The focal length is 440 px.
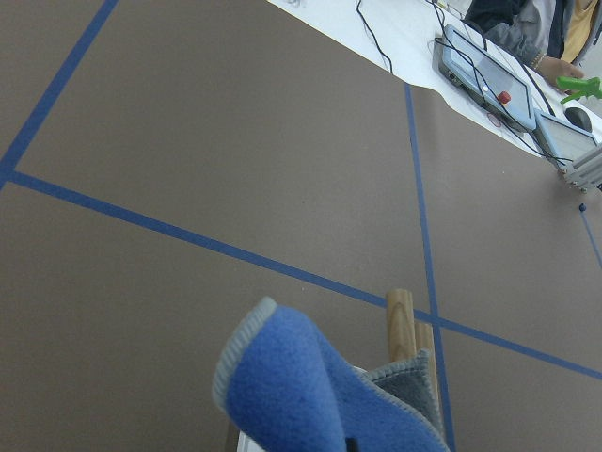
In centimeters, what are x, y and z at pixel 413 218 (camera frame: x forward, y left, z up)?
(52.0, -13.3, 1.1)

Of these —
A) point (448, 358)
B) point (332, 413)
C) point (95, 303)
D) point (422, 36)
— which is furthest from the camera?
point (422, 36)

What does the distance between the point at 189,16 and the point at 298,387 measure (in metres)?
0.471

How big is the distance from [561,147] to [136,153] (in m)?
1.109

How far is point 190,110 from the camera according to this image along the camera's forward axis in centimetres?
42.7

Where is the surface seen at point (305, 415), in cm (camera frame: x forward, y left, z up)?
(14.9, -0.1, -6.4)

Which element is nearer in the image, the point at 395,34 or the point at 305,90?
the point at 305,90

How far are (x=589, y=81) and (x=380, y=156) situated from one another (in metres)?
1.153

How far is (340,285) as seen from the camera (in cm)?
41.3

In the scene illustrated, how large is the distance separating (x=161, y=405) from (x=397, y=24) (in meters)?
1.029

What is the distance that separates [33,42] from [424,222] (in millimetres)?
437

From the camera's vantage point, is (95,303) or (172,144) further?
(172,144)

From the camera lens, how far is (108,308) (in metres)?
0.298

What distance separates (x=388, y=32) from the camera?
100.3cm

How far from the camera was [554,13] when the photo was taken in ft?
4.815

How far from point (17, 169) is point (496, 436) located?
469 millimetres

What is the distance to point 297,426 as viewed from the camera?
148mm

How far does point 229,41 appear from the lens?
1.670ft

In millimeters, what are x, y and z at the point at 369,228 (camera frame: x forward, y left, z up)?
(473, -73, 0)

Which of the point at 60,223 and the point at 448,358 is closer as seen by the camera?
the point at 60,223

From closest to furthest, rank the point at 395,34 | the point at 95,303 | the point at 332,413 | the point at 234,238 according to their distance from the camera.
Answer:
the point at 332,413 < the point at 95,303 < the point at 234,238 < the point at 395,34

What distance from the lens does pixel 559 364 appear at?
523 mm

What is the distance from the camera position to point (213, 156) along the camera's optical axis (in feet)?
1.351
